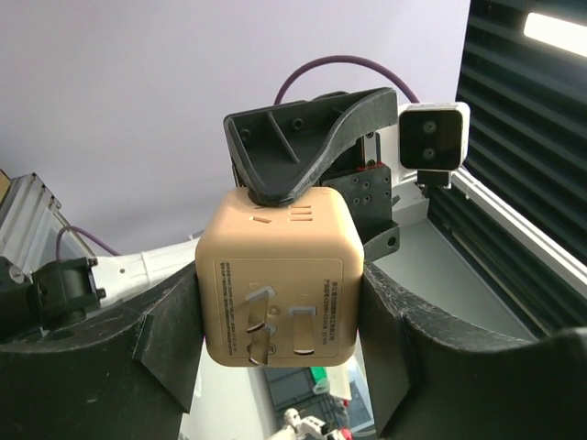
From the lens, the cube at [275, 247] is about 12.1 cm away.
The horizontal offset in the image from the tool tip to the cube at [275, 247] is 0.1 cm left.
